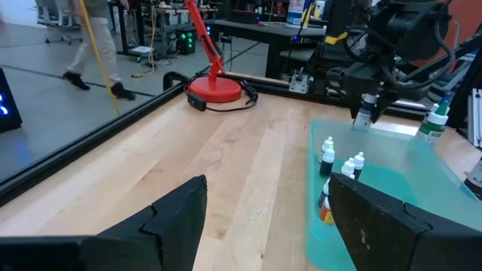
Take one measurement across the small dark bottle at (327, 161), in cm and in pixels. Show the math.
True size ≈ 4.9 cm
Endpoints: (324, 175), (331, 145)
Size in pixels = √((331 − 324)² + (175 − 145)²) = 31 px
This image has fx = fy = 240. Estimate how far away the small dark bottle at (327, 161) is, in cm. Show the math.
Distance = focal length × true size ÷ size in pixels = 240 × 4.9 ÷ 31 = 37.9 cm
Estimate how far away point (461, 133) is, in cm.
60.3
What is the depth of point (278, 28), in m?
1.10
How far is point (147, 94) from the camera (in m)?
2.92
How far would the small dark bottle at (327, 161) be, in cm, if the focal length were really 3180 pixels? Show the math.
Distance = focal length × true size ÷ size in pixels = 3180 × 4.9 ÷ 31 = 502.6 cm
